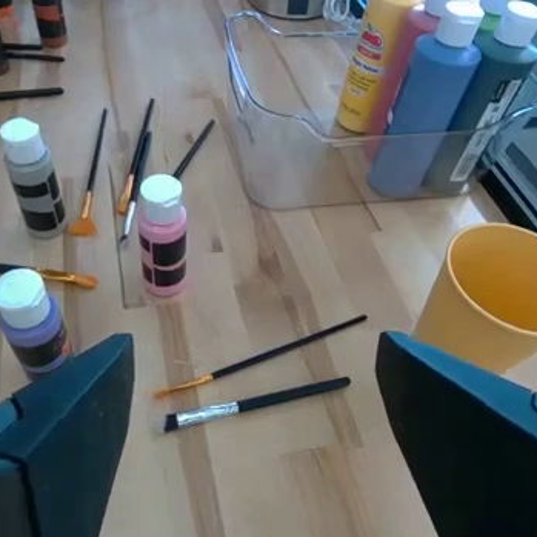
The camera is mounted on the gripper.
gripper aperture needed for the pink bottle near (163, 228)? 3.1 cm
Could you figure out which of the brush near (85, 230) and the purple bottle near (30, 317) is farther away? The brush
